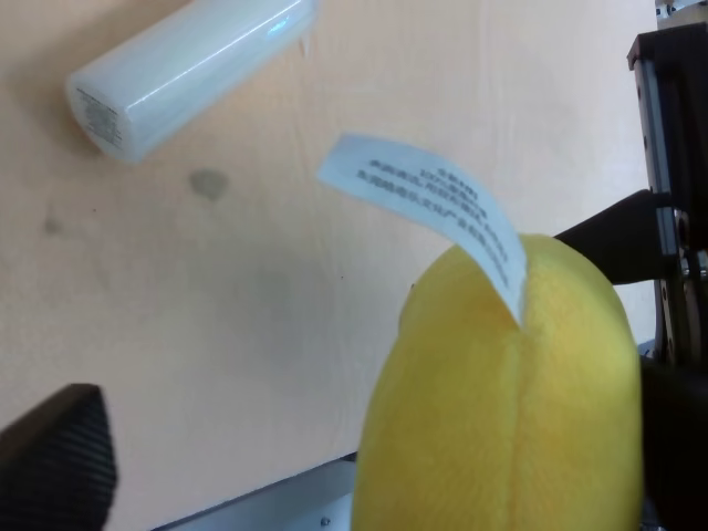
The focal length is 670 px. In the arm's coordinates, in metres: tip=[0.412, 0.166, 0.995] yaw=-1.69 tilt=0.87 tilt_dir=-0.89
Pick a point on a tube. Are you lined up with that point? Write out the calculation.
Tube: pixel (183, 72)
Spot straight below the gripper: (15, 410)
Error right in the picture ≈ 0.052 m
Error up in the picture ≈ 0.157 m
Picture right, in the arm's axes = (cos(yaw), sin(yaw)) = (cos(-1.69), sin(-1.69)) = (-0.119, -0.993)
Picture up, in the arm's axes = (-sin(yaw), cos(yaw)) = (0.993, -0.119)
Move = error right × picture right + error up × picture up = 0.052 × (-0.119, -0.993) + 0.157 × (0.993, -0.119) = (0.150, -0.070) m
Goal = tip + move = (0.412, 0.166) + (0.150, -0.070) = (0.562, 0.096) m
Distance to move = √(0.150² + (-0.070)²) = 0.166 m
Lined up (within 0.02 m)? 0.166 ≥ 0.02, so no
